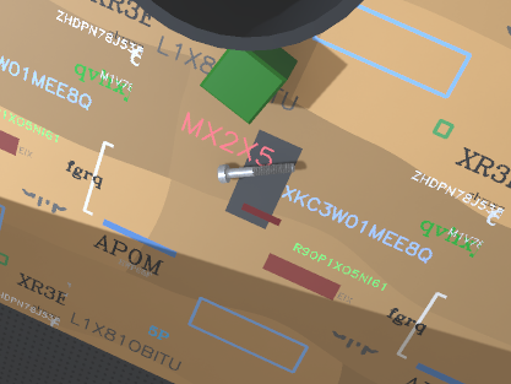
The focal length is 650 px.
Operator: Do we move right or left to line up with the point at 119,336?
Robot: Left.
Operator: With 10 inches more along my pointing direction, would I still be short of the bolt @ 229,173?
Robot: No.
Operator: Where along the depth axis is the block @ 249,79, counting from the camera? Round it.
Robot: 9 inches.
